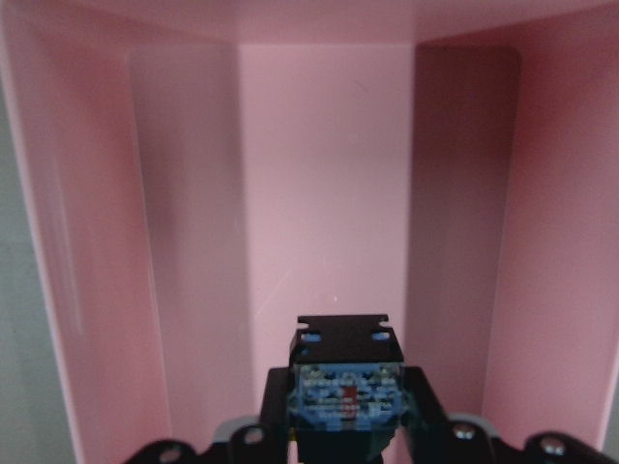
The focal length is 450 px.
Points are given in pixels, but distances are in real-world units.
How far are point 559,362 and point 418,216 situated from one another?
10.7cm

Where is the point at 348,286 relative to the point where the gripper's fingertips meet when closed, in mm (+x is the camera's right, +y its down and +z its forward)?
(11, -25, 120)

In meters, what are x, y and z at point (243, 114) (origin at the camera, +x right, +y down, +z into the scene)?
(-0.037, -0.066, 0.248)

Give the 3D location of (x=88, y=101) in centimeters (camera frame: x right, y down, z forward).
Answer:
(-9.9, -5.9, 19.9)

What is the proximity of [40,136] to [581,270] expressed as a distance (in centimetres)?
24.0

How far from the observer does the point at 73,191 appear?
0.187m

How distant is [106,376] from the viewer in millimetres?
217

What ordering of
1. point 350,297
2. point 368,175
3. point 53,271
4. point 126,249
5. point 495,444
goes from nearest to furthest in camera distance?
point 495,444, point 53,271, point 126,249, point 368,175, point 350,297

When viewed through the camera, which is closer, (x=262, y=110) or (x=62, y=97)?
(x=62, y=97)

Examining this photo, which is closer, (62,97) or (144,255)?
(62,97)

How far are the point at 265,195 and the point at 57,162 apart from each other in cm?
11.3

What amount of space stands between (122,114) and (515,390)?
27.5cm

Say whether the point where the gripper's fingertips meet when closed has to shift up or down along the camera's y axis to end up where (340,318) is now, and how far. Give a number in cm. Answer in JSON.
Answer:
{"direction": "up", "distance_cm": 2.8}

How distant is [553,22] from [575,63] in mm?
22

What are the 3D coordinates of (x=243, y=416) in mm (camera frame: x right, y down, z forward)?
(-46, 124, 305)

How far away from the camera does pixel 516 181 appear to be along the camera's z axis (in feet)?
0.857

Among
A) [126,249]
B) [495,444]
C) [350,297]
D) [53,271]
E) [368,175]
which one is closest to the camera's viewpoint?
[495,444]

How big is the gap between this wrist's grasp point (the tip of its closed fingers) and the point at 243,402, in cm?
15.8

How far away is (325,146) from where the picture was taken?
256mm

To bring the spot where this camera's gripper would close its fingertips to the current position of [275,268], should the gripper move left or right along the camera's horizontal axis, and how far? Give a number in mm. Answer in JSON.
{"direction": "left", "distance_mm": 34}

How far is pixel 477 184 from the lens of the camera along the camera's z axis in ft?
0.869

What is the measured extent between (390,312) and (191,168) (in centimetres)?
15.0

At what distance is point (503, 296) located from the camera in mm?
280

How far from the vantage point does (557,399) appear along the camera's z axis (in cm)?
23.4

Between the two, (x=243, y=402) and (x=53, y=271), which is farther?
(x=243, y=402)

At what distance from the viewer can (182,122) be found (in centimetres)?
24.7

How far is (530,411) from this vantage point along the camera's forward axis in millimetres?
257
